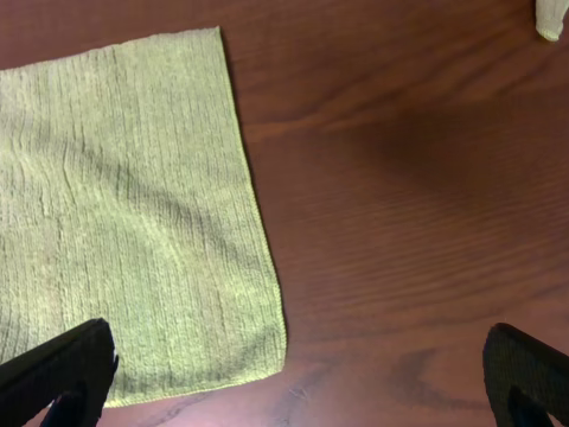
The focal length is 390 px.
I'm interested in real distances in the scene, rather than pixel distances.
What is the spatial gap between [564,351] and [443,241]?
0.112 meters

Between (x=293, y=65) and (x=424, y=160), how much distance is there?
0.135 m

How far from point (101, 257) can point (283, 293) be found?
0.151m

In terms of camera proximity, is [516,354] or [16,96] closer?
[516,354]

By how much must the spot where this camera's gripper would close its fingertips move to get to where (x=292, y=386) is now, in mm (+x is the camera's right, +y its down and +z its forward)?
(3, 93, 188)

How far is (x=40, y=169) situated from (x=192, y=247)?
6.02 inches

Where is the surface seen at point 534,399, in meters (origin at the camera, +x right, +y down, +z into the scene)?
(0.052, 0.038, 0.077)

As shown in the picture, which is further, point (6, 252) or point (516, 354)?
point (6, 252)

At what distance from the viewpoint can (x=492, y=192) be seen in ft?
0.947

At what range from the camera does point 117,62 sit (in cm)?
34.4

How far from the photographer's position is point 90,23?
0.354 m

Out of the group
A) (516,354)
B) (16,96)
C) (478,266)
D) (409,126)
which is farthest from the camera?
(16,96)

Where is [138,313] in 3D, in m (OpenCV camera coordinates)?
(-0.114, 0.078, 0.303)

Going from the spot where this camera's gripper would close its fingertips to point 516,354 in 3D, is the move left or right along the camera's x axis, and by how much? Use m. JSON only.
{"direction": "right", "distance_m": 0.048}

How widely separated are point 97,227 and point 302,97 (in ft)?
0.655

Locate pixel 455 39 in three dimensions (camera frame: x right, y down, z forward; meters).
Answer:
(0.142, -0.144, 0.312)

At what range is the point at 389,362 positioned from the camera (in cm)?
27.8

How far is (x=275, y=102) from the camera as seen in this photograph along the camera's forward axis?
321 millimetres

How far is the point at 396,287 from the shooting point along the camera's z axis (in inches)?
11.25

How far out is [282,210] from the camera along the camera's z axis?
12.04 inches

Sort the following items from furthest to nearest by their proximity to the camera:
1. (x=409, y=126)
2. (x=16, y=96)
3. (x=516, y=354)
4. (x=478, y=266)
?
(x=16, y=96)
(x=409, y=126)
(x=478, y=266)
(x=516, y=354)

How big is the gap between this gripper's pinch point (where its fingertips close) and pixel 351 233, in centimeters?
20.8

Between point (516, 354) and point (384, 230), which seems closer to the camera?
point (516, 354)

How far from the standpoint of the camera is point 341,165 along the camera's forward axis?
306 mm

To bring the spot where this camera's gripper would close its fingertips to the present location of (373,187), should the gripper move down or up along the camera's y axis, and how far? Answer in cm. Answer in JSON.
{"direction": "up", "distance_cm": 5.4}

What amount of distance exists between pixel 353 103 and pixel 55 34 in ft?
0.923

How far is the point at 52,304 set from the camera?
31.0cm
